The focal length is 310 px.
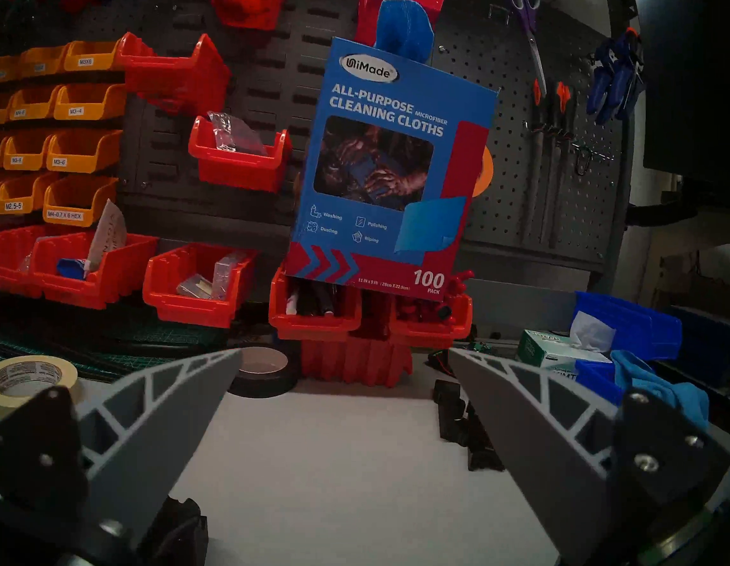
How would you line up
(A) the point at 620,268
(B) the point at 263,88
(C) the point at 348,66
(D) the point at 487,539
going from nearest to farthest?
1. (D) the point at 487,539
2. (C) the point at 348,66
3. (B) the point at 263,88
4. (A) the point at 620,268

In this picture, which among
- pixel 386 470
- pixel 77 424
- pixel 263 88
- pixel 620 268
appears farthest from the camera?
pixel 620 268

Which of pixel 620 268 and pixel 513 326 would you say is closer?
pixel 513 326

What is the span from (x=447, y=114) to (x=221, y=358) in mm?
310

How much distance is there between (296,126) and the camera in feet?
1.53

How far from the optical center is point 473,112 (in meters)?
0.30

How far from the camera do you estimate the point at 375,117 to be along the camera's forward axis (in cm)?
28.6

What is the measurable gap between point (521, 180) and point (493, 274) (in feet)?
0.60

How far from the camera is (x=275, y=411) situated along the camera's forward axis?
0.35 metres

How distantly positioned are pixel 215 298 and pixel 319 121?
0.751ft

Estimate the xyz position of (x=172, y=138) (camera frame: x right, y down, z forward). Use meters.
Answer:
(-0.303, -0.228, 0.435)

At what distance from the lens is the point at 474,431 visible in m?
0.33

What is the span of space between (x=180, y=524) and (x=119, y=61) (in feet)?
1.45

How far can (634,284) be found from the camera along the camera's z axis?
0.81 metres

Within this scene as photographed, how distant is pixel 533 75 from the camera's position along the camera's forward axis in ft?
1.70

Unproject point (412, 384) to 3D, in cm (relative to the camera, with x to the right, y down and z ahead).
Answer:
(7.1, 15.2, 46.7)

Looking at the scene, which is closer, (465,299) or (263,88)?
(465,299)

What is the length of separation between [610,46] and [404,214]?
0.58 m

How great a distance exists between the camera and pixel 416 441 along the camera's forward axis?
13.35 inches

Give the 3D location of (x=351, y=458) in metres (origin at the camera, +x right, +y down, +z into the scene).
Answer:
(-0.012, 0.172, 0.297)

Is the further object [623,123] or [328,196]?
[623,123]

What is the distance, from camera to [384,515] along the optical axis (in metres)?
0.24

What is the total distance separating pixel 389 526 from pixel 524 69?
706 millimetres
